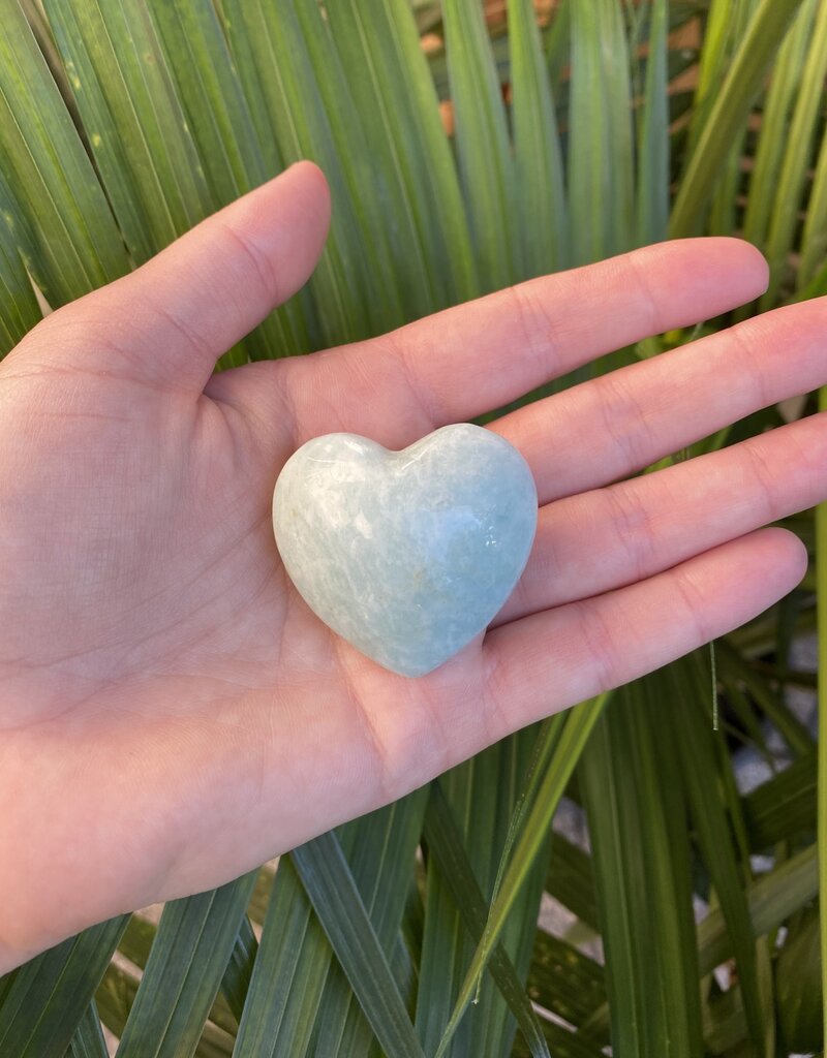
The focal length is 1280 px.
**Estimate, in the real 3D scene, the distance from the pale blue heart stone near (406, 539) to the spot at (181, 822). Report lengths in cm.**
5.9 cm

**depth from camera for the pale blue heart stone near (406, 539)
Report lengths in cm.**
21.5 cm

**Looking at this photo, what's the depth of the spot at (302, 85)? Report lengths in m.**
0.241 m

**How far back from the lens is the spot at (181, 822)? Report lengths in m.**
0.209 m

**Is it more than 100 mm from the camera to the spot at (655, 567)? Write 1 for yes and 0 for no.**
1

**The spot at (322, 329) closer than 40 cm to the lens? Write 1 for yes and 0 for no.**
1

